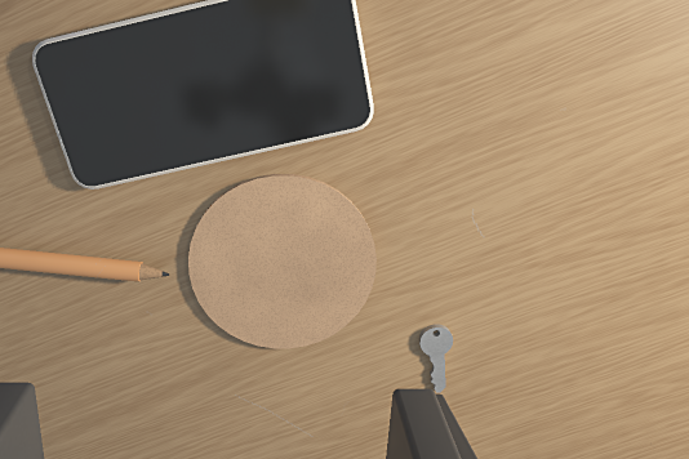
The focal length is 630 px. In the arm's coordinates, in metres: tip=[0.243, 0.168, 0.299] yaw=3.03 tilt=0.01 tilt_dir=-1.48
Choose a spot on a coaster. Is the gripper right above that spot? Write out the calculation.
Coaster: pixel (281, 261)
Going straight down, the gripper lands at: (251, 176)
Error right in the image ≈ 0.017 m
Error up in the image ≈ -0.044 m
Image right, in the arm's axes = (cos(yaw), sin(yaw)) = (cos(3.03), sin(3.03)) = (-0.994, 0.111)
Image up, in the arm's axes = (-sin(yaw), cos(yaw)) = (-0.111, -0.994)
Move = error right × image right + error up × image up = 0.017 × (-0.994, 0.111) + (-0.044) × (-0.111, -0.994) = (-0.012, 0.046) m
Target = tip + move = (0.243, 0.168) + (-0.012, 0.046) = (0.231, 0.214) m
Distance to move = √((-0.012)² + 0.046²) = 0.048 m
Lined up (within 0.02 m)? 0.048 ≥ 0.02, so no
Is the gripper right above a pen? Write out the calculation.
Pen: pixel (27, 261)
Going straight down, the gripper lands at: (251, 176)
Error right in the image ≈ -0.113 m
Error up in the image ≈ -0.046 m
Image right, in the arm's axes = (cos(yaw), sin(yaw)) = (cos(3.03), sin(3.03)) = (-0.994, 0.111)
Image up, in the arm's axes = (-sin(yaw), cos(yaw)) = (-0.111, -0.994)
Move = error right × image right + error up × image up = -0.113 × (-0.994, 0.111) + (-0.046) × (-0.111, -0.994) = (0.117, 0.033) m
Target = tip + move = (0.243, 0.168) + (0.117, 0.033) = (0.360, 0.201) m
Distance to move = √(0.117² + 0.033²) = 0.122 m
Lined up (within 0.02 m)? 0.122 ≥ 0.02, so no
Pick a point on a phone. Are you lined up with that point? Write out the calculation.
Phone: pixel (203, 85)
Going straight down, the gripper lands at: (251, 176)
Error right in the image ≈ -0.022 m
Error up in the image ≈ 0.045 m
Image right, in the arm's axes = (cos(yaw), sin(yaw)) = (cos(3.03), sin(3.03)) = (-0.994, 0.111)
Image up, in the arm's axes = (-sin(yaw), cos(yaw)) = (-0.111, -0.994)
Move = error right × image right + error up × image up = -0.022 × (-0.994, 0.111) + 0.045 × (-0.111, -0.994) = (0.017, -0.047) m
Target = tip + move = (0.243, 0.168) + (0.017, -0.047) = (0.260, 0.121) m
Distance to move = √(0.017² + (-0.047)²) = 0.050 m
Lined up (within 0.02 m)? 0.050 ≥ 0.02, so no
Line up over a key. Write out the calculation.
Key: pixel (436, 351)
Going straight down, the gripper lands at: (251, 176)
Error right in the image ≈ 0.104 m
Error up in the image ≈ -0.097 m
Image right, in the arm's axes = (cos(yaw), sin(yaw)) = (cos(3.03), sin(3.03)) = (-0.994, 0.111)
Image up, in the arm's axes = (-sin(yaw), cos(yaw)) = (-0.111, -0.994)
Move = error right × image right + error up × image up = 0.104 × (-0.994, 0.111) + (-0.097) × (-0.111, -0.994) = (-0.093, 0.108) m
Target = tip + move = (0.243, 0.168) + (-0.093, 0.108) = (0.150, 0.276) m
Distance to move = √((-0.093)² + 0.108²) = 0.143 m
Already lined up (within 0.02 m)? 0.143 ≥ 0.02, so no
